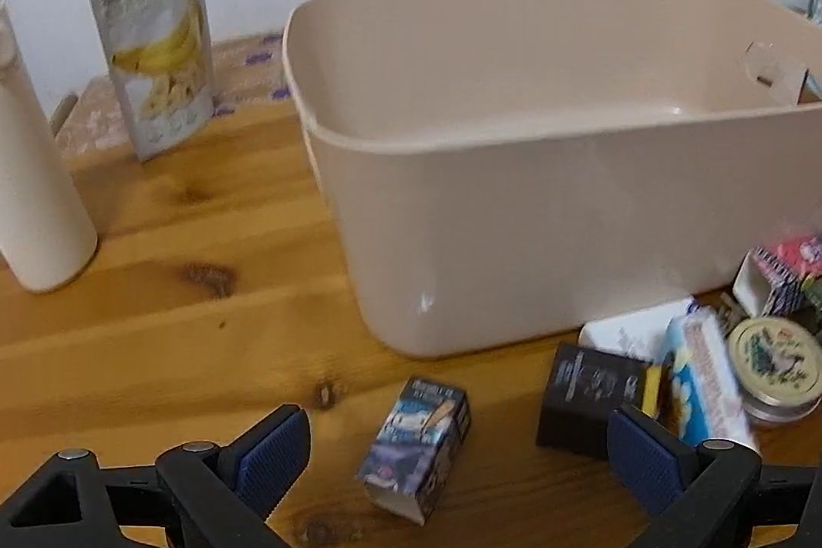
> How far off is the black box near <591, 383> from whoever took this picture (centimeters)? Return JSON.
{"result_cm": 21}
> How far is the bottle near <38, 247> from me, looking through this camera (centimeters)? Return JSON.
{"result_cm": 28}
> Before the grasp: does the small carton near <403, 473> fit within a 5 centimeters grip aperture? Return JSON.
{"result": true}
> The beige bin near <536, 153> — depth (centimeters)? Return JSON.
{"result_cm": 17}
